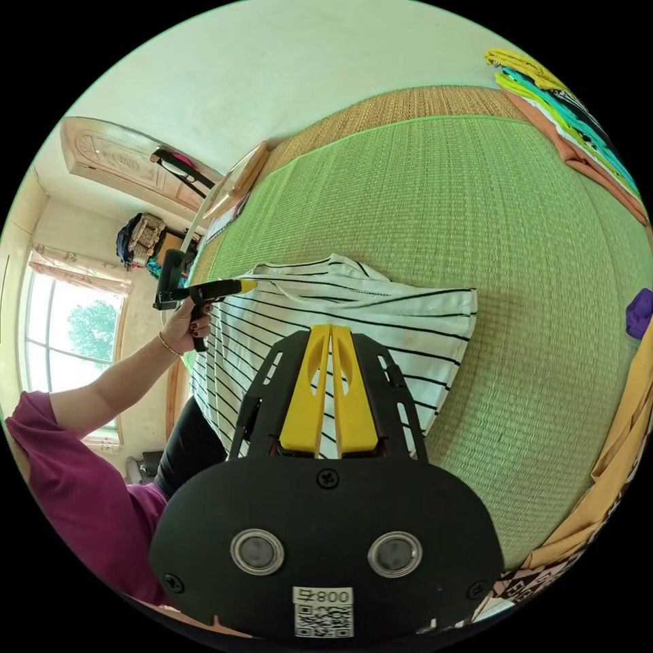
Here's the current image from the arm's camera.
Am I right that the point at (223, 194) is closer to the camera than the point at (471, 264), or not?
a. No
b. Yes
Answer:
a
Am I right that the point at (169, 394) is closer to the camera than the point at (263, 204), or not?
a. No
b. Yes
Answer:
a
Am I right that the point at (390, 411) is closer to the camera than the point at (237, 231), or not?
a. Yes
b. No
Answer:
a
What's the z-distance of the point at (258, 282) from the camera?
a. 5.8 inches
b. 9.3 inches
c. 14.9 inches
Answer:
c
